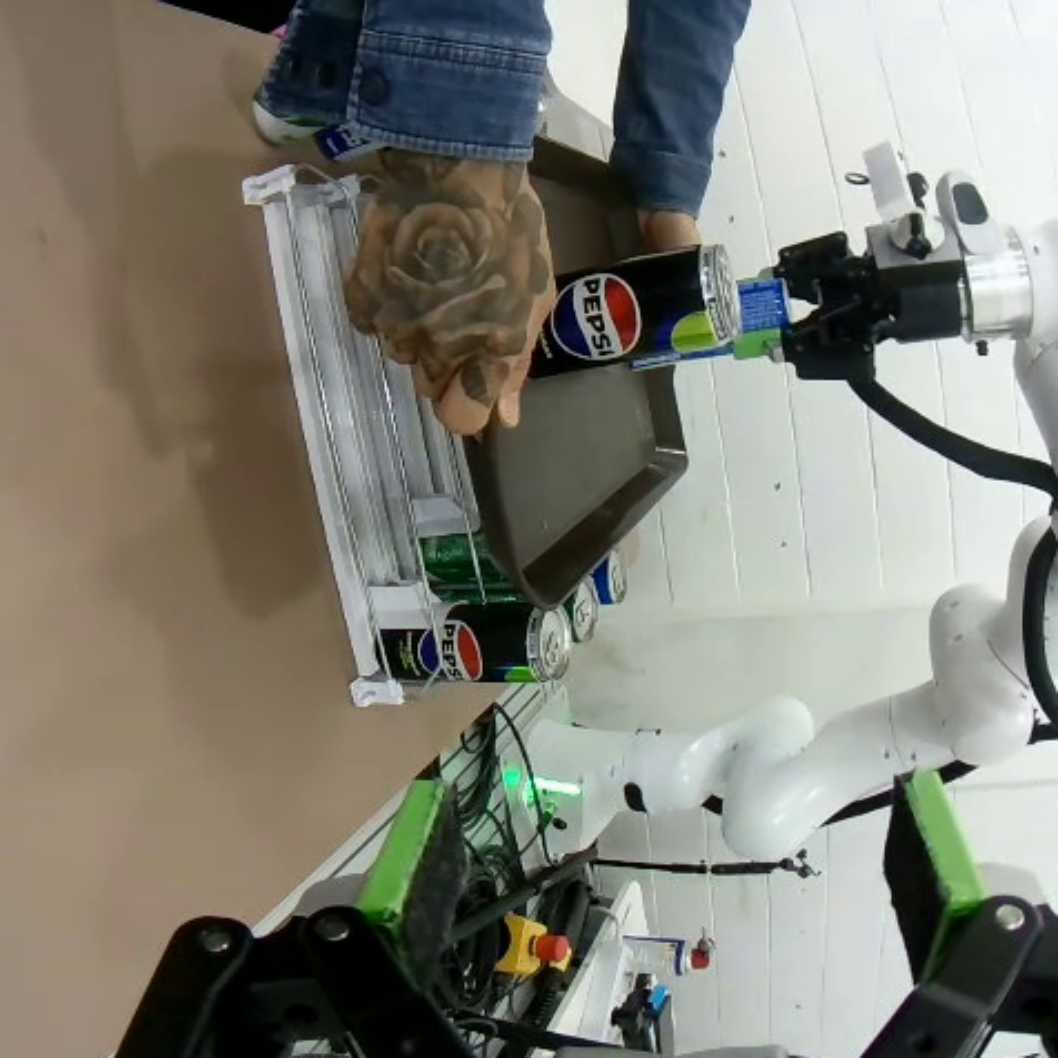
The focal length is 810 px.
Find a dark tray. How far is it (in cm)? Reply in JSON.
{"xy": [565, 483], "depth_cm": 58.5}
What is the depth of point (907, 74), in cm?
157.9
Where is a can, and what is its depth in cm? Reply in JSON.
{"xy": [481, 643], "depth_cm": 53.3}
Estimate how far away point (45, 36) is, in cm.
31.8
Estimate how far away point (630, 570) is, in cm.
217.4
